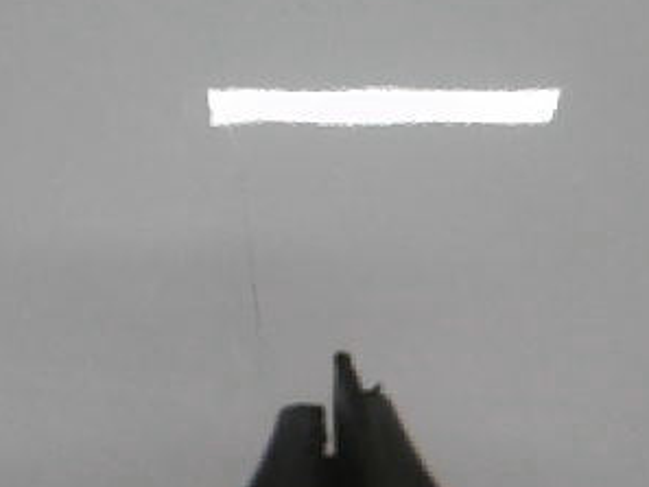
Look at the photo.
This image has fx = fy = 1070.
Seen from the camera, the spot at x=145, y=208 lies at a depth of 32.1 cm.
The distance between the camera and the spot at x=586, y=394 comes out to 33.4 cm.
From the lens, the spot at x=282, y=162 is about 32.0 cm away.
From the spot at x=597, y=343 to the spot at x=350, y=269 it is 7.9 cm.
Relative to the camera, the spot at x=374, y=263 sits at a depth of 32.5 cm.
